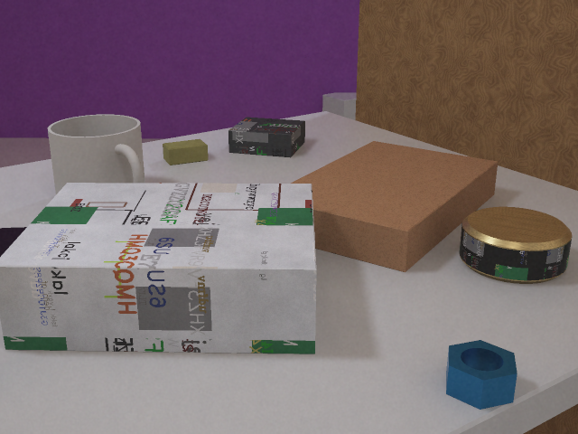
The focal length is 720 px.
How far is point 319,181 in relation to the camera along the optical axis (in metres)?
0.685

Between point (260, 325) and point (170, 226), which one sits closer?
point (260, 325)

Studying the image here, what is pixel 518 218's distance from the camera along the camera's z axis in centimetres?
60.4

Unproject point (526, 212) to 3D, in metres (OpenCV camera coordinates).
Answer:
(0.200, -0.003, 0.616)

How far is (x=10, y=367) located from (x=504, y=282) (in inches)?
14.57

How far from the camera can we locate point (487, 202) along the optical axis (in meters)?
0.739

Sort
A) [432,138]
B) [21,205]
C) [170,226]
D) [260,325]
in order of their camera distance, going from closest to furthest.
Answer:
[260,325] → [170,226] → [21,205] → [432,138]

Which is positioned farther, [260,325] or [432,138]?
[432,138]

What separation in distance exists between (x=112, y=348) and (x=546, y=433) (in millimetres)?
701

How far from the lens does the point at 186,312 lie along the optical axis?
18.27 inches

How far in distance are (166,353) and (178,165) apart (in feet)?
1.349

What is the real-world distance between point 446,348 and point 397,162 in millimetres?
294

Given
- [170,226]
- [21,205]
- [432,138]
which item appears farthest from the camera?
[432,138]

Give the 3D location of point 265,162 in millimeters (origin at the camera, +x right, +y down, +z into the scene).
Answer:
(-28, -65, 863)

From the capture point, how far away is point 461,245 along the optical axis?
1.969 ft

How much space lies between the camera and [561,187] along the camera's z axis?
0.779m

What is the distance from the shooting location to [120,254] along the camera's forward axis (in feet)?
1.540

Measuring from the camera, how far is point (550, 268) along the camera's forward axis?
1.856 ft

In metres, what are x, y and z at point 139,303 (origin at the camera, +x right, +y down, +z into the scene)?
(-0.097, 0.056, 0.462)

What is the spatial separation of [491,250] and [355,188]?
5.83 inches

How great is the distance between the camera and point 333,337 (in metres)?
0.495

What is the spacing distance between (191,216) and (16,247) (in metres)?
0.125
